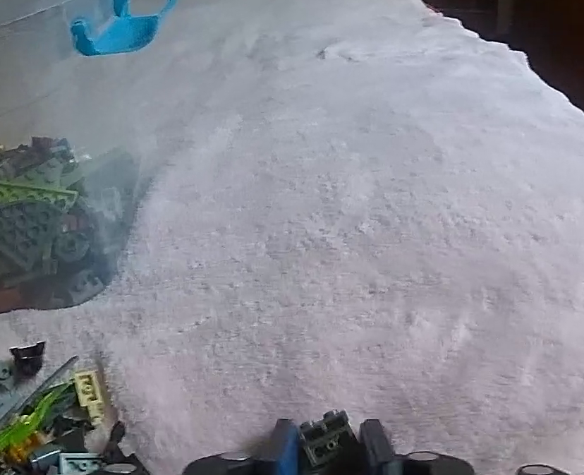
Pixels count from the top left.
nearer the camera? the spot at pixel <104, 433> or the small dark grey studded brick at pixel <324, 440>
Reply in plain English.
Pretty sure it's the small dark grey studded brick at pixel <324, 440>.
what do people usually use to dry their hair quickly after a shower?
a hair dryer
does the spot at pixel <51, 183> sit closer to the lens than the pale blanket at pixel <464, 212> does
Yes
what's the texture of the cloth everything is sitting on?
soft, fuzzy and a bit bumpy
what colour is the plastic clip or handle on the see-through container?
bright blue
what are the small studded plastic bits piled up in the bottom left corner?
they're toy building brick pieces.
